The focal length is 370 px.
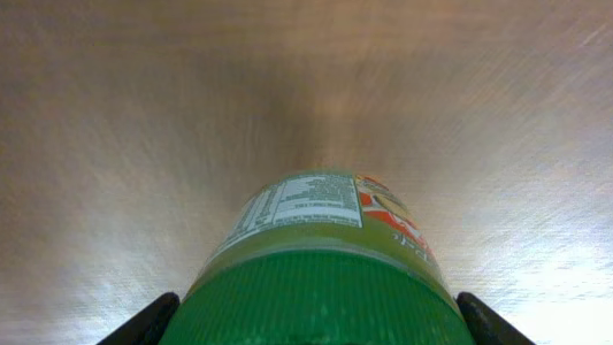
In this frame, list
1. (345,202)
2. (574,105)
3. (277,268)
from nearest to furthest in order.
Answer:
(277,268), (345,202), (574,105)

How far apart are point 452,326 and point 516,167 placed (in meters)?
0.13

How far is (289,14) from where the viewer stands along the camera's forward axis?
0.17 metres

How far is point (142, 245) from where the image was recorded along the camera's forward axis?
0.659 ft

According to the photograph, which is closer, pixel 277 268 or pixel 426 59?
pixel 277 268

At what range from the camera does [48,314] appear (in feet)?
0.71

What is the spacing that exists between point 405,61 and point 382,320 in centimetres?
13.3

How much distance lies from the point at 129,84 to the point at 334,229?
0.15 metres

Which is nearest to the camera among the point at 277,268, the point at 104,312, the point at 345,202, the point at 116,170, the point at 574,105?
the point at 277,268

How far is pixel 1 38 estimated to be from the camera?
0.18 meters

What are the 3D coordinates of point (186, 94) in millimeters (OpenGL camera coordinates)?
(-57, 37, -180)

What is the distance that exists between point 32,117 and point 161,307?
166 millimetres

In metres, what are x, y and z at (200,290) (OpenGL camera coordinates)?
(-0.021, -0.024, -0.076)

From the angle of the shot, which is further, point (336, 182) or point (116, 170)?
point (116, 170)

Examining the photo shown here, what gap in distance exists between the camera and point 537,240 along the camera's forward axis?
0.589ft

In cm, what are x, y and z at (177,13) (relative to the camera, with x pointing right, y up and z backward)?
(-5.9, 7.3, -17.2)

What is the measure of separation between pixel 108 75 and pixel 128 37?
0.02 metres

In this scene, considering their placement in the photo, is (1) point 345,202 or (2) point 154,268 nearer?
(1) point 345,202

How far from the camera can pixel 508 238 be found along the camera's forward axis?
7.11 inches

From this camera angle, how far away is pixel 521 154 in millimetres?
171

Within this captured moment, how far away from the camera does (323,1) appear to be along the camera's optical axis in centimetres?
16.5

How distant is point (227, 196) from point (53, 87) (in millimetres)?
101

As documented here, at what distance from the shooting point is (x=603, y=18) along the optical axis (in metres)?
0.15
